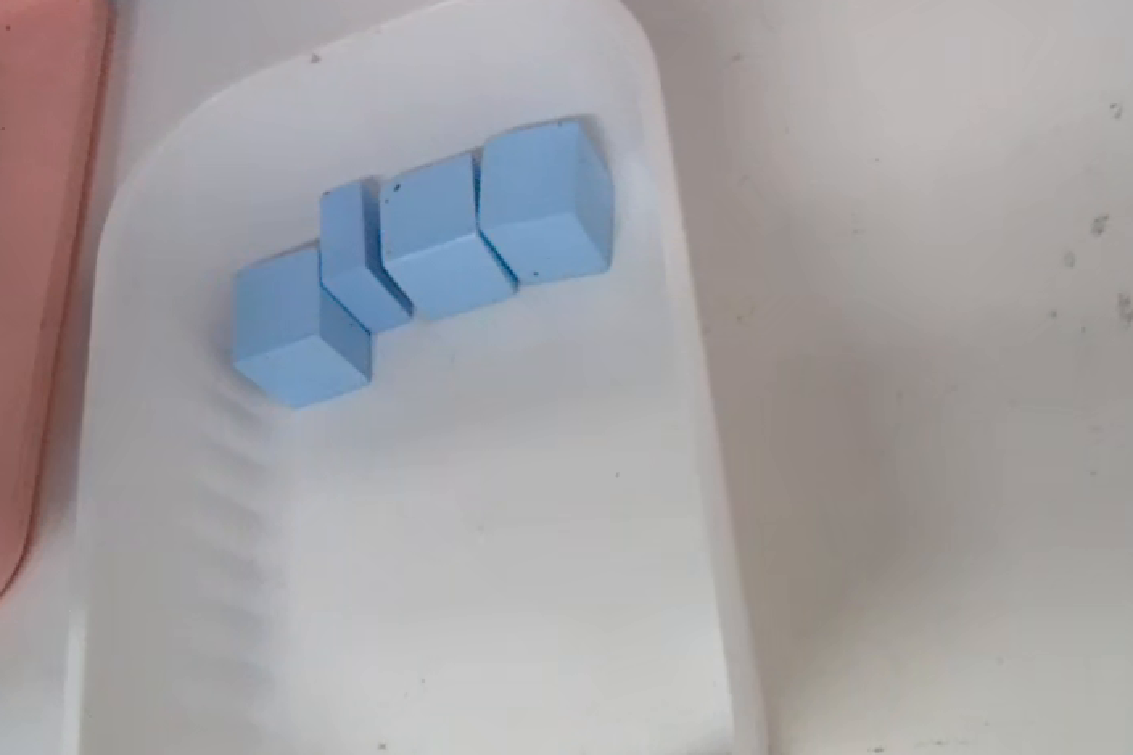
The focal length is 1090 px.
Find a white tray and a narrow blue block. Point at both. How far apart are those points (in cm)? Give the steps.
White tray: at (420, 730), depth ~ 29.8 cm
Narrow blue block: at (549, 206), depth ~ 30.1 cm
Offset across the image ~ 13.9 cm
Depth offset = 30.1 - 29.8 = 0.3 cm
Distance = sqrt(offset across the image**2 + depth offset**2) = sqrt(13.9**2 + 0.3**2) = 13.9 cm
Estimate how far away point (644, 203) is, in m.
0.328
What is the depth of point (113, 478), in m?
0.290
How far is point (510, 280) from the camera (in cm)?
32.7
